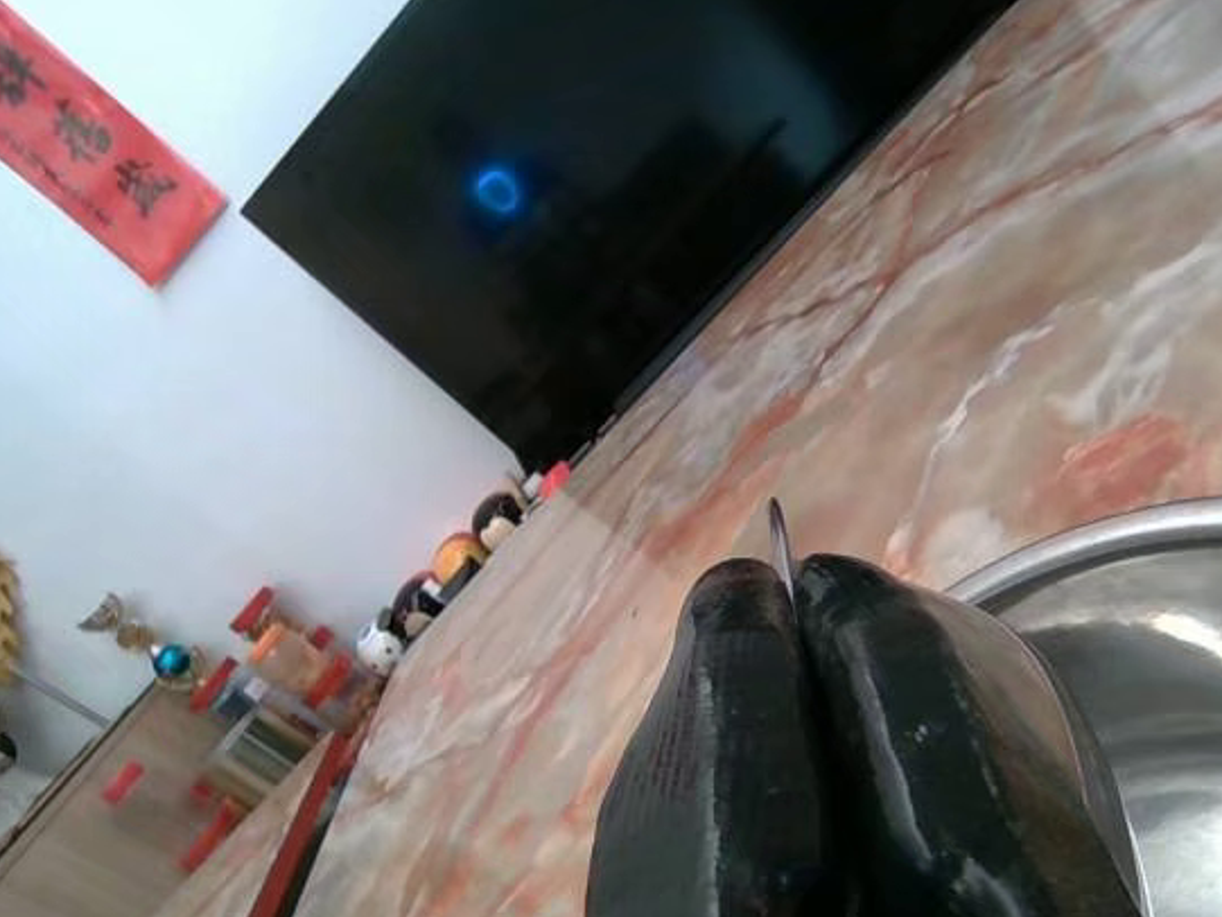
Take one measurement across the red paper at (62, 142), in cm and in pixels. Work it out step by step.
Actual span ≈ 19.0 cm
Edges: (30, 181), (106, 92)
Apparent span = √((106 - 30)² + (181 - 92)²) = 117 px
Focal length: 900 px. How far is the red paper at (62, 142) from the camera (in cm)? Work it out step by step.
Distance from the camera = focal length · actual span / apparent span = 900 · 19.0 / 117 = 146.2 cm
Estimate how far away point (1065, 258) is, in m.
0.384
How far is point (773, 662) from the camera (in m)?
0.073
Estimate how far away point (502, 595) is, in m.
0.775
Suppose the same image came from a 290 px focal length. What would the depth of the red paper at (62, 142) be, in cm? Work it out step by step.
Distance from the camera = focal length · actual span / apparent span = 290 · 19.0 / 117 = 47.1 cm
